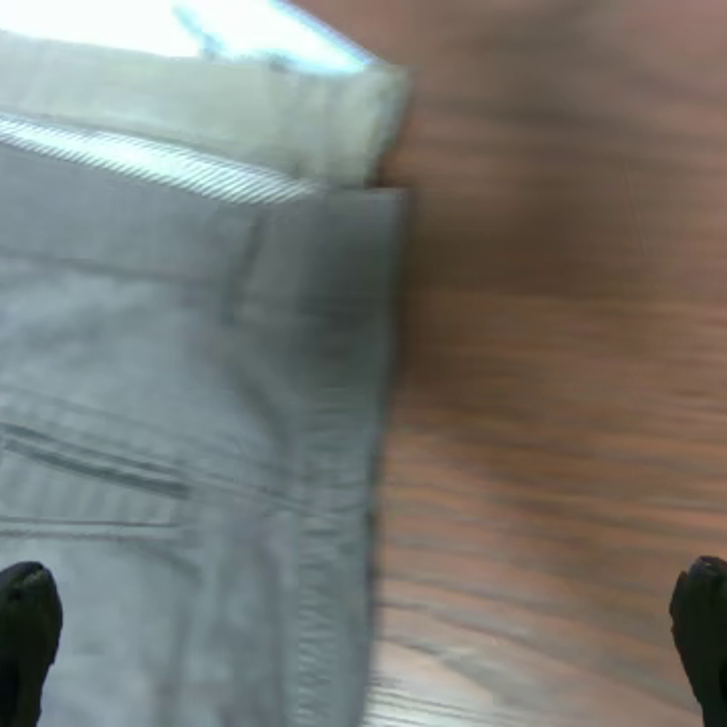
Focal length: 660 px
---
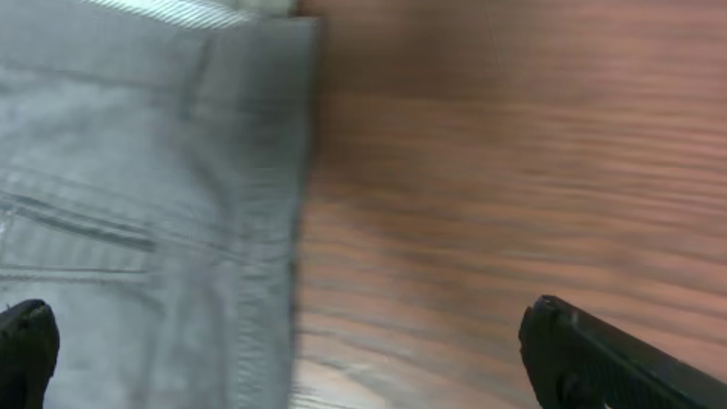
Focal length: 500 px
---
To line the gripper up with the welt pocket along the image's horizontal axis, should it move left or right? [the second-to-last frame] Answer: Left.
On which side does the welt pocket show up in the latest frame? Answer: Left.
